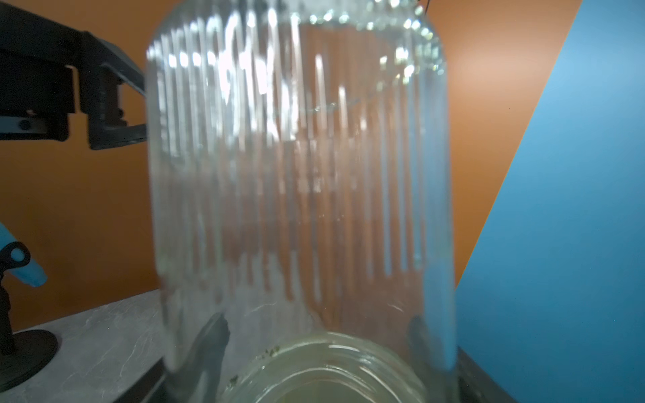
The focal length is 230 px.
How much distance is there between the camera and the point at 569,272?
0.307 m

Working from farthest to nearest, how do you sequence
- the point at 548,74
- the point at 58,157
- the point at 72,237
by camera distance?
the point at 72,237 → the point at 58,157 → the point at 548,74

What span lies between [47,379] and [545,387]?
0.830m

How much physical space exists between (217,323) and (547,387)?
0.493 meters

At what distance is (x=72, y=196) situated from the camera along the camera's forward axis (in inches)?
19.26

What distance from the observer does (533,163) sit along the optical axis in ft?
1.063

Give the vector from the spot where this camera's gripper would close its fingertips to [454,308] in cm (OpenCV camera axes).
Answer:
(25.2, 13.8, 31.5)

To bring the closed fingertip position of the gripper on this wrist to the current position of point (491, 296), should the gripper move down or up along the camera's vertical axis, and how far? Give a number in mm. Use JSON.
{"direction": "down", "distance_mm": 102}

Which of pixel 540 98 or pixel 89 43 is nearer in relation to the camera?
pixel 89 43

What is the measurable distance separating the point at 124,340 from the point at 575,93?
0.890m

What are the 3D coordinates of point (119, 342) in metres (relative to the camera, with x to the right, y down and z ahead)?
(-0.426, 0.297, 0.491)

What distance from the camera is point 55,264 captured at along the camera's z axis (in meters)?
0.504

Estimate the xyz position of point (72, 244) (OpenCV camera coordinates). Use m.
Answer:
(-0.554, 0.102, 0.514)

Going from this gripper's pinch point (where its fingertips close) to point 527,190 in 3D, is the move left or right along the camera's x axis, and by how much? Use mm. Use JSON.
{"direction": "right", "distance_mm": 310}

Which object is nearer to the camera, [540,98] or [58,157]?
[540,98]

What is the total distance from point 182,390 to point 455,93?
479 mm

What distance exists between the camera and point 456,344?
0.408m

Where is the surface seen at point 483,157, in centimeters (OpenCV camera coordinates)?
(27.2, -5.9, 36.5)

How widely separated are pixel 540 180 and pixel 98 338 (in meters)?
0.865

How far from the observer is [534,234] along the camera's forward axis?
12.94 inches

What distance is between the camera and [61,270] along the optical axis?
0.513m

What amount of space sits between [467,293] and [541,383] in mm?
136

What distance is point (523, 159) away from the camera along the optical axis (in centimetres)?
33.2

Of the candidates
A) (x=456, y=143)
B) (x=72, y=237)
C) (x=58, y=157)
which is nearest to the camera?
(x=456, y=143)

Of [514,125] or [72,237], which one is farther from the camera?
[72,237]

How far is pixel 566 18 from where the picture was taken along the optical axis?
0.958 feet

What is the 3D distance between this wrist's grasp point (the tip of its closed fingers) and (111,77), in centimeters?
18.9
